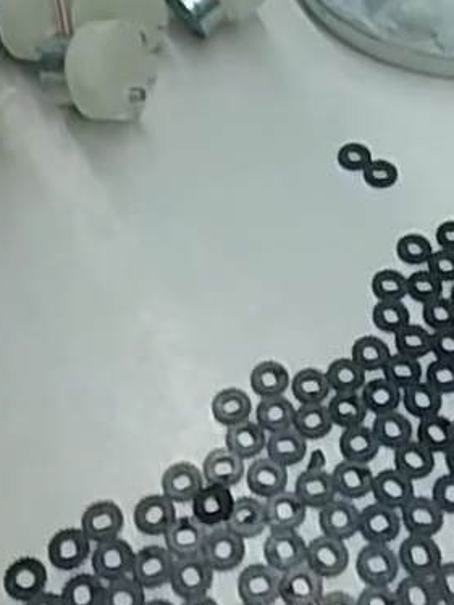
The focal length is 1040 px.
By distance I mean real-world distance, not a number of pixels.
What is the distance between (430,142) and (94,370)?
129mm

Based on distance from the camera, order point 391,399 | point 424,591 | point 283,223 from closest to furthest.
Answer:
1. point 424,591
2. point 391,399
3. point 283,223

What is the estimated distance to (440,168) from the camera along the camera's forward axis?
0.325 meters

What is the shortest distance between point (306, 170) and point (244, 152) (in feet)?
0.075

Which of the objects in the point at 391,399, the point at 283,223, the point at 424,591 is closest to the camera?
the point at 424,591

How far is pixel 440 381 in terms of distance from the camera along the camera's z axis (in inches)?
11.55

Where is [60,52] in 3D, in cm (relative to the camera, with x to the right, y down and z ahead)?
(-5.3, -8.0, 33.0)

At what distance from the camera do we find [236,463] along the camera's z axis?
0.283 m

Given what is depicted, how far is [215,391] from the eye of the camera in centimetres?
29.4

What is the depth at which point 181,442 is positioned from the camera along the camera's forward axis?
0.286 m

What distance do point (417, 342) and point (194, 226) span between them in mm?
78

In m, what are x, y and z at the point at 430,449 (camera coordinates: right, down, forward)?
(0.055, 0.039, 0.284)

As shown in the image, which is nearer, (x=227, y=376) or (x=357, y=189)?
(x=227, y=376)

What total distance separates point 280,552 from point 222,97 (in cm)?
16.0

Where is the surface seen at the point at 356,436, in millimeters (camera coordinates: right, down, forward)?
(35, 36, 286)

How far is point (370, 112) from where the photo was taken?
1.120 ft

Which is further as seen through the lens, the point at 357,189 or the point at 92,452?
the point at 357,189

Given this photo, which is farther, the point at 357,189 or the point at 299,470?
the point at 357,189

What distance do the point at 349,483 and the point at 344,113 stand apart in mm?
127

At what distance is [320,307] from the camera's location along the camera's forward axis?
0.304 m

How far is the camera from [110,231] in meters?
0.328

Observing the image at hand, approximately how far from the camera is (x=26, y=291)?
0.315m

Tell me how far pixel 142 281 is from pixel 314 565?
9.9 centimetres
